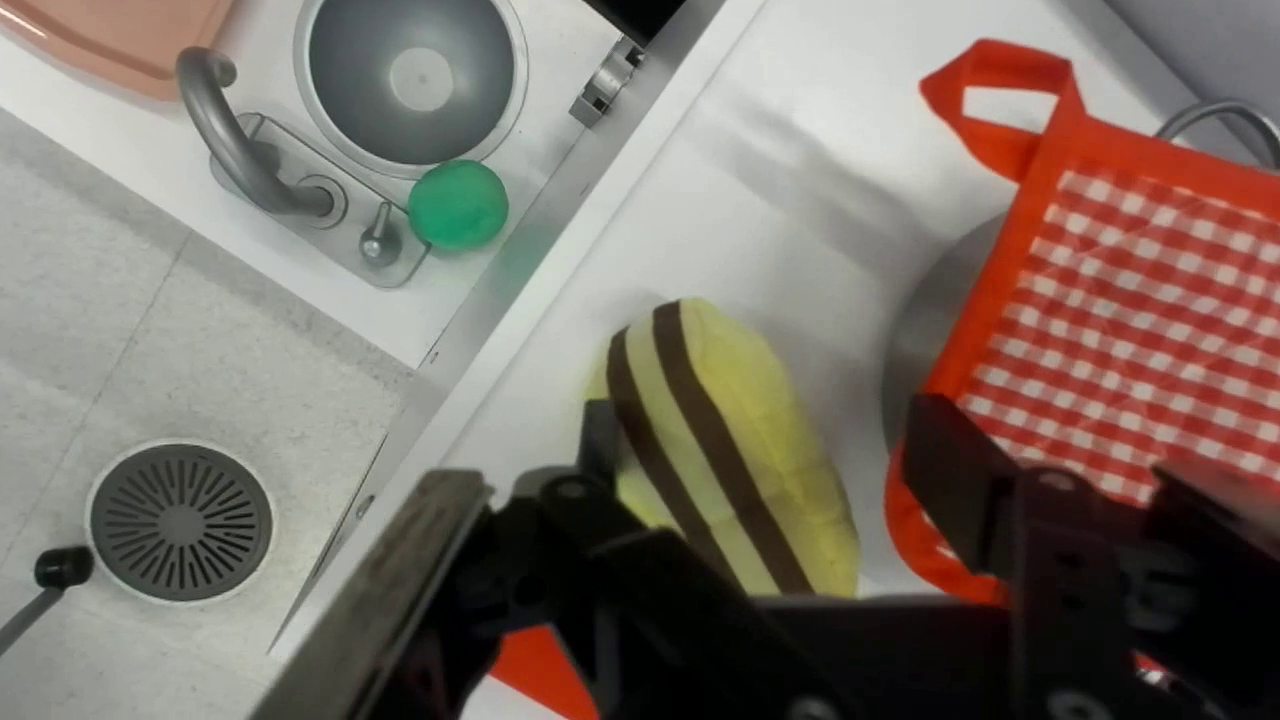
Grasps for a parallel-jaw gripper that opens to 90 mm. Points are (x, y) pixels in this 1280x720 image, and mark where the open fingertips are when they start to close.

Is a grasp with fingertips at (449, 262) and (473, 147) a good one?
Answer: Yes

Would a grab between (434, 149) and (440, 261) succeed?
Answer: Yes

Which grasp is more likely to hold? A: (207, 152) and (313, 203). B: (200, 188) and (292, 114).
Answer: B

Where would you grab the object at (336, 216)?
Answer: [[207, 160], [273, 123]]

